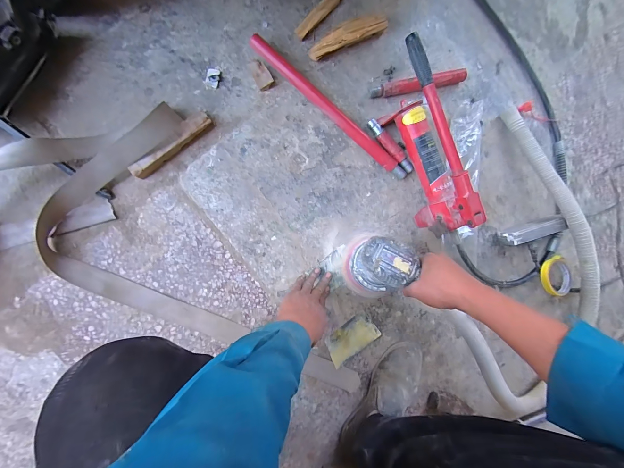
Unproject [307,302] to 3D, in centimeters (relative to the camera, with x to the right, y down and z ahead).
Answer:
(-0.8, 12.6, 48.7)

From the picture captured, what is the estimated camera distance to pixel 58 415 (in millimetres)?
220

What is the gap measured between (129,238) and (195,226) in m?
0.139

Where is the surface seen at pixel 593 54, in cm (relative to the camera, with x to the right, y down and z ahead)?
(77.6, -49.6, 72.7)

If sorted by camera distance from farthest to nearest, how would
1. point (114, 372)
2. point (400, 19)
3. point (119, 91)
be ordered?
point (400, 19), point (119, 91), point (114, 372)

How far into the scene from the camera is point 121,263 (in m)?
0.558

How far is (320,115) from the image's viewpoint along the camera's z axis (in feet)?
2.012

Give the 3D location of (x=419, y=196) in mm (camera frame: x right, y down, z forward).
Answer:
(262, -93, 643)

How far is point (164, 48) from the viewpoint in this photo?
22.83 inches

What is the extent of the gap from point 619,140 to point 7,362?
156.2cm

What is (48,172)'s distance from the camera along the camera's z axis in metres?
0.550

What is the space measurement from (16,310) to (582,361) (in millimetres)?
918

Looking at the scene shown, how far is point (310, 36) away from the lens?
0.615 m

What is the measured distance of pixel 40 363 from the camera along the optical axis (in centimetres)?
53.4

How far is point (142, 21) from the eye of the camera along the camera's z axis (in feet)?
1.895

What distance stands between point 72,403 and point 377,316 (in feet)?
1.772

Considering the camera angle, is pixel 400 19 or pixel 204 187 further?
pixel 400 19

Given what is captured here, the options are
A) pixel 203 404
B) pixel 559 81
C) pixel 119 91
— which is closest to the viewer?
pixel 203 404

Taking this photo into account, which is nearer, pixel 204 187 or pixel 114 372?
pixel 114 372

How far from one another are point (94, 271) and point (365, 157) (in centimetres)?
63.9

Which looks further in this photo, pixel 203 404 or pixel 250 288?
pixel 250 288

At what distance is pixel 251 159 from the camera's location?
1.944ft

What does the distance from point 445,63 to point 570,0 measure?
0.437 metres
